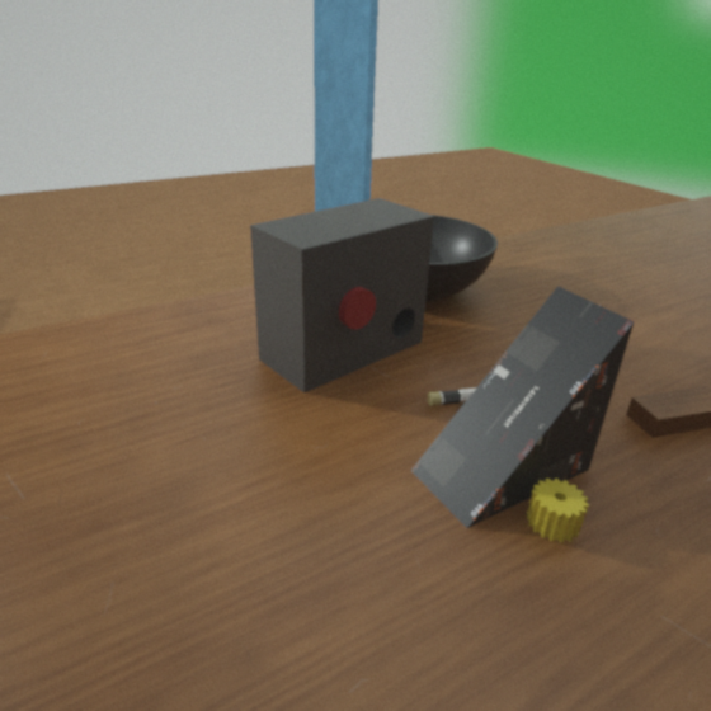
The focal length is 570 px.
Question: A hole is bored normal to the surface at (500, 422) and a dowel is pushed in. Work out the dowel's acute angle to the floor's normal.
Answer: 47 deg.

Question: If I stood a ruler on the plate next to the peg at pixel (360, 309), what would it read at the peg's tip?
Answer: 0.7 cm.

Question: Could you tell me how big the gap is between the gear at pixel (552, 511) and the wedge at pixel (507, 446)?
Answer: 0.6 cm.

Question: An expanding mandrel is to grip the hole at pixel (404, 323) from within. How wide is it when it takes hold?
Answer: 2.8 cm.

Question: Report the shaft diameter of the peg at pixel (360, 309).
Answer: 3.2 cm.

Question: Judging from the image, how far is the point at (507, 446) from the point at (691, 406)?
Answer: 17.5 cm.

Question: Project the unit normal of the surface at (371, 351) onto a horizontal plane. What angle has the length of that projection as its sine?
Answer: 90 deg.

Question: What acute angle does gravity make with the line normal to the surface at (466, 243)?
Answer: 67 deg.

